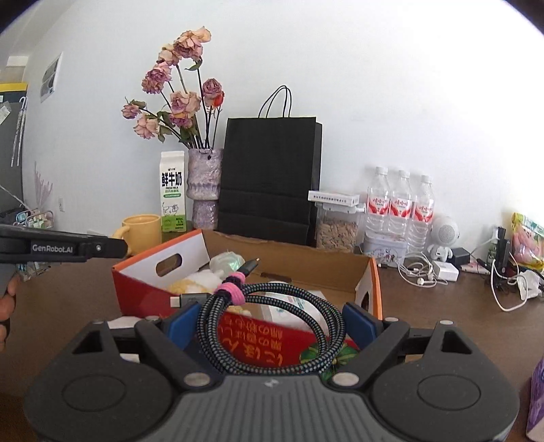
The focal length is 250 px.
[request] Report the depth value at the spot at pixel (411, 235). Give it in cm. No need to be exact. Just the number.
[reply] 60
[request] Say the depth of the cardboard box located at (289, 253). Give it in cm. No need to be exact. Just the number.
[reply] 44
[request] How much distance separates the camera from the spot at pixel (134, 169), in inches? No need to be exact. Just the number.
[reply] 36
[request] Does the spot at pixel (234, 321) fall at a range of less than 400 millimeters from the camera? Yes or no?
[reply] yes
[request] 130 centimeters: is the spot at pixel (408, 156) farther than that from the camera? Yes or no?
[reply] no
